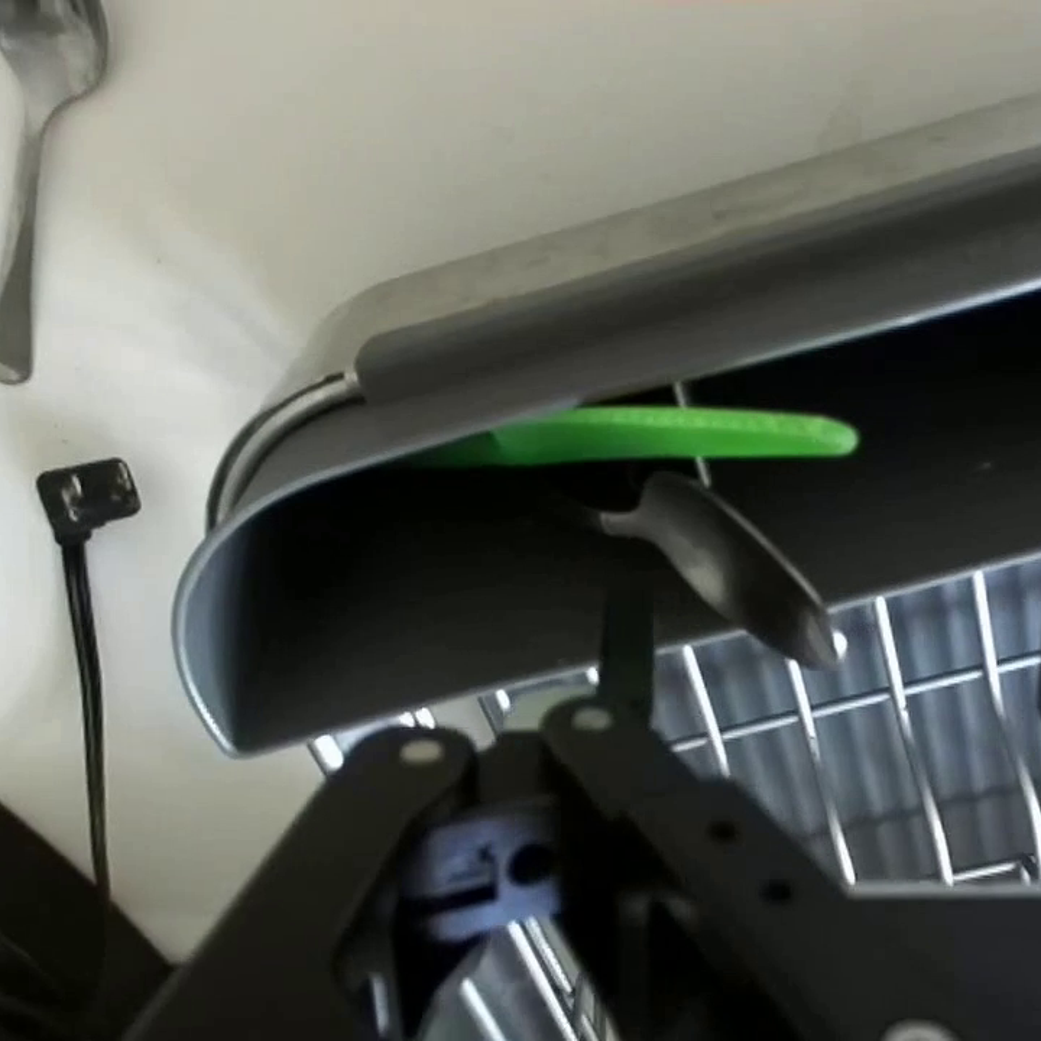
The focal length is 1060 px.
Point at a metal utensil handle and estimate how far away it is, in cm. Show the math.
Position in the image: (726, 564)
Endpoints: (639, 497), (832, 637)
Size in the image = √((832 − 639)² + (637 − 497)²) = 238 px
Real size ≈ 4.3 cm
Depth = focal length × real size ÷ size in the image = 1060 × 4.3 ÷ 238 = 19.2 cm
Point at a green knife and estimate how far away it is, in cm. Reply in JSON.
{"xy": [667, 435], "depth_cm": 17.8}
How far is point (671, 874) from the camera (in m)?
0.091
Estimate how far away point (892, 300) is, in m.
0.162
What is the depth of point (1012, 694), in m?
0.343
